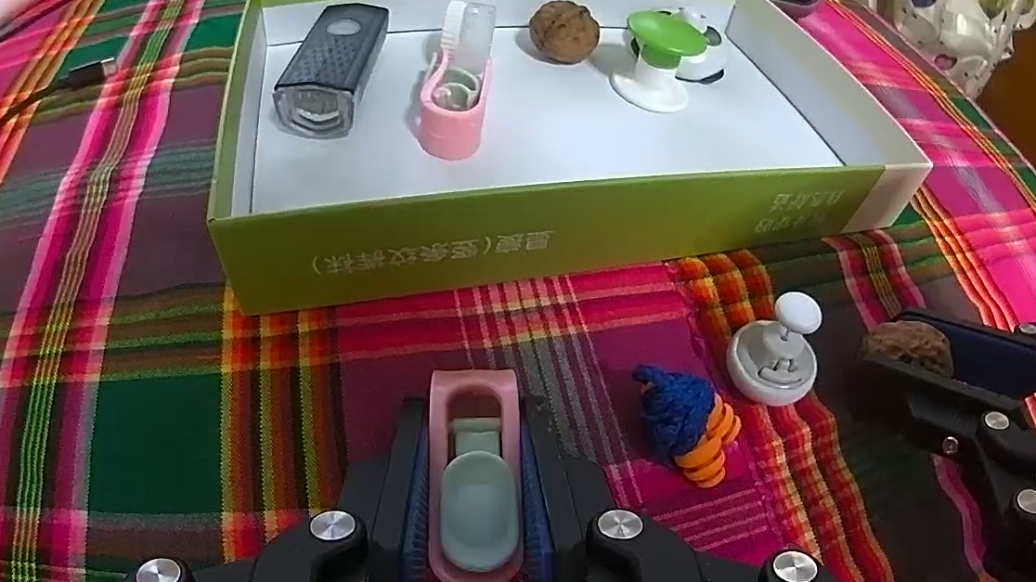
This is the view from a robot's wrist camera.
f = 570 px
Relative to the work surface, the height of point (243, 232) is 3.4 cm.
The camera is 12.4 cm above the work surface.
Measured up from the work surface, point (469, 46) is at 1.7 cm.
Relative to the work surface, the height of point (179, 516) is 0.0 cm.
